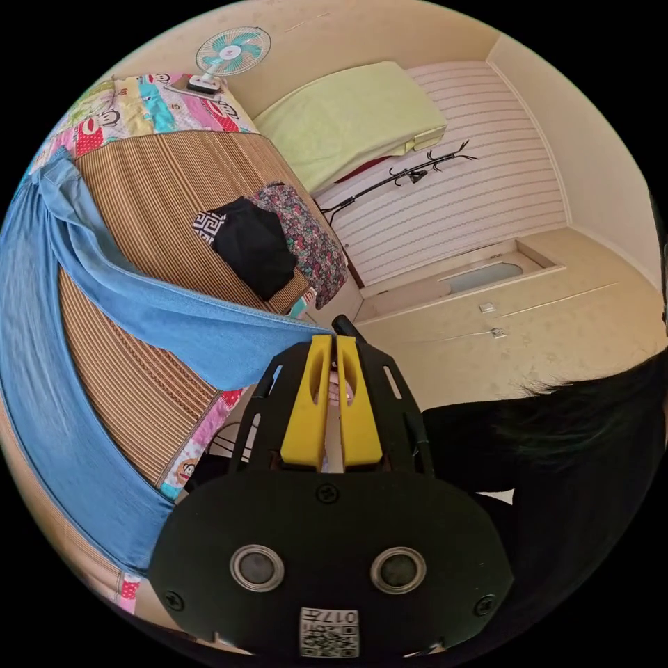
From the viewpoint of this photo, pixel x=273, y=235 is 0.57m away.
distance from pixel x=273, y=235 to pixel x=401, y=211 is roughly 1.82m
The direct distance between pixel x=410, y=223 and pixel x=339, y=196 works out to 0.83m.
